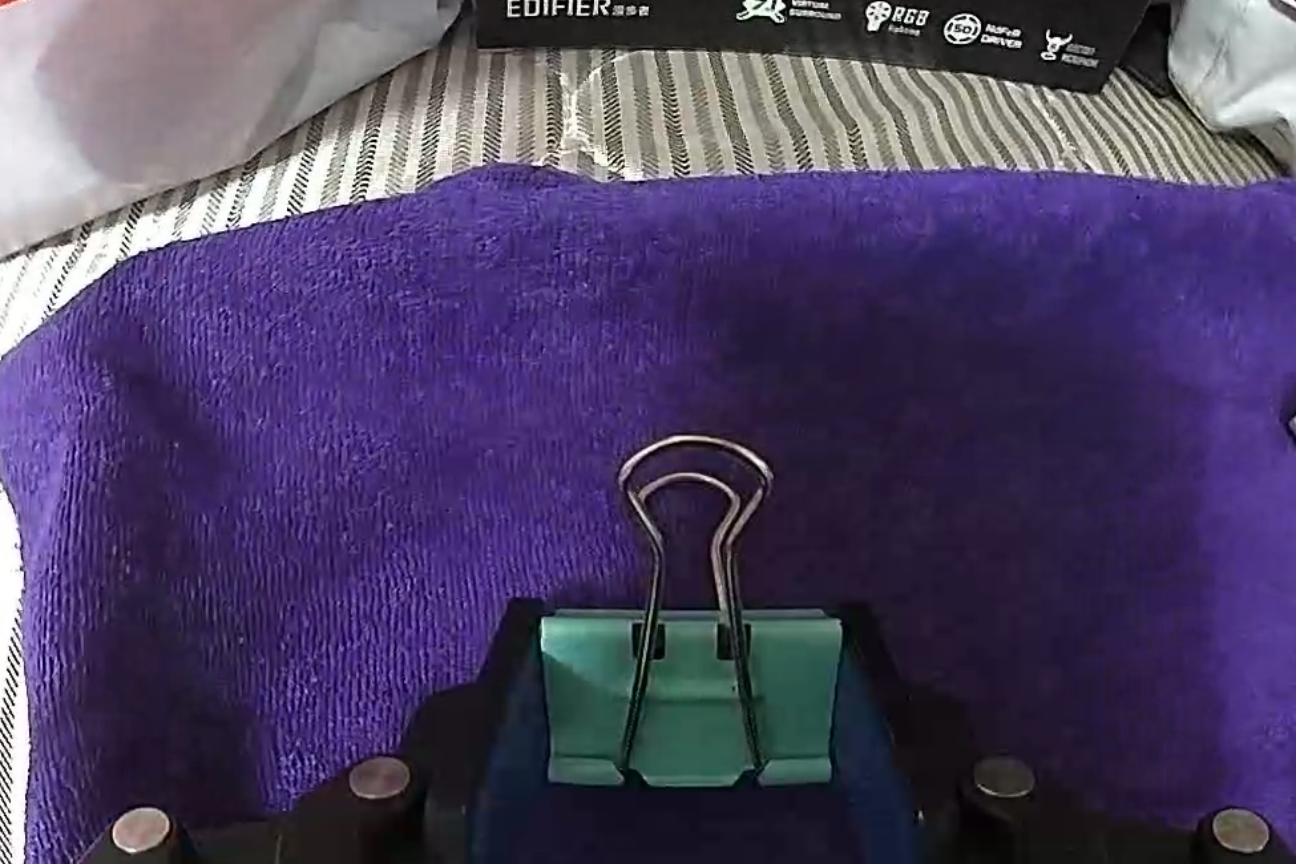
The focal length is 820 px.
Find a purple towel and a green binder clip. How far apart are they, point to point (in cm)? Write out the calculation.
Purple towel: at (290, 455), depth ≈ 12.5 cm
Green binder clip: at (667, 701), depth ≈ 10.9 cm
Difference across the image ≈ 7.2 cm
Depth difference = 12.5 − 10.9 = 1.6 cm
Total distance = √(difference across the image² + depth difference²) = √(7.2² + 1.6²) = 7.4 cm
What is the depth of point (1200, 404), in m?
0.169
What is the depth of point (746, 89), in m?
0.216
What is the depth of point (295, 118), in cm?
17.9
